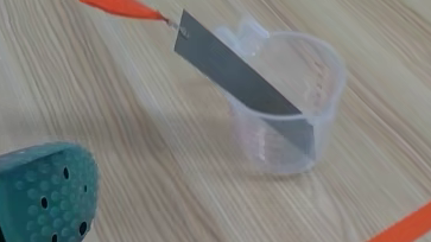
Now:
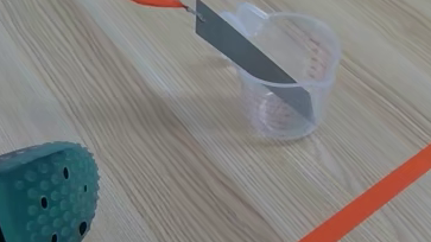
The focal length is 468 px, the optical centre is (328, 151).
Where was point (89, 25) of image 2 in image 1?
[88, 30]
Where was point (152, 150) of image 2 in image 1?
[130, 174]
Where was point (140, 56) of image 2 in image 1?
[135, 67]
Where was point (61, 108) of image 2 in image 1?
[40, 119]
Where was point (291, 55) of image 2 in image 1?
[294, 79]
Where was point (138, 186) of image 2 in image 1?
[107, 215]
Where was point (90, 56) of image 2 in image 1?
[83, 63]
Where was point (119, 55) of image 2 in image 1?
[113, 64]
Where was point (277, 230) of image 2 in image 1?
out of view
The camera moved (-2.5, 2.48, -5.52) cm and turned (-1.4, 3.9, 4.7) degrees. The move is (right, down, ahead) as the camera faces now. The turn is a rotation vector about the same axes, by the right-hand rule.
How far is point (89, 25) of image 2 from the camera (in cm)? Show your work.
Same point in image 1: (88, 30)
Lens distortion: small
With the camera's turn undone = (88, 30) rotated by (1.4, -3.9, -4.7) degrees = (34, 35)
Disparity in x = 34 − 89 = -55 px
Pixels from centre = 34 − 328 = -294 px
Depth = (focal length × move right − pixels from centre × move ahead) / disparity = (468 × (-2.5) − (-294) × (-5.52)) / (-55) = (-1170 − 1622.88) / (-55) = -2792.88 / (-55) = 50.8 cm
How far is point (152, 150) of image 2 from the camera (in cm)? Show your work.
Same point in image 1: (130, 174)
Lens distortion: small
With the camera's turn undone = (130, 174) rotated by (1.4, -3.9, -4.7) degrees = (94, 181)
Disparity in x = 94 − 152 = -58 px
Pixels from centre = 94 − 328 = -234 px
Depth = (focal length × move right − pixels from centre × move ahead) / disparity = (468 × (-2.5) − (-234) × (-5.52)) / (-58) = (-1170 − 1291.68) / (-58) = -2461.68 / (-58) = 42.4 cm
